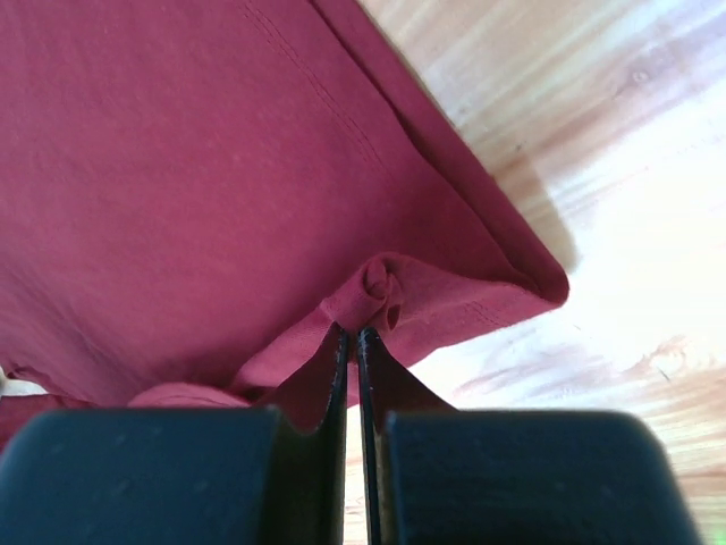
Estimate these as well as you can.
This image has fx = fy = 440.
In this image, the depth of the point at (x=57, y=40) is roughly 0.210 metres.
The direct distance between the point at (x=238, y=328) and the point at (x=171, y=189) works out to 0.103 metres.
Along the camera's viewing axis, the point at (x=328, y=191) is 0.199 metres out.
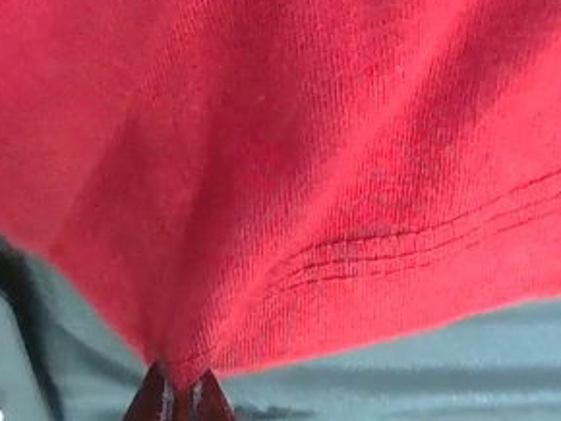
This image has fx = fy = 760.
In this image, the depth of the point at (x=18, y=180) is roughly 0.113 metres.
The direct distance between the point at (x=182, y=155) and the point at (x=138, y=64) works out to 0.016 metres.
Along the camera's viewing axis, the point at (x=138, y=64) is 0.108 metres out.
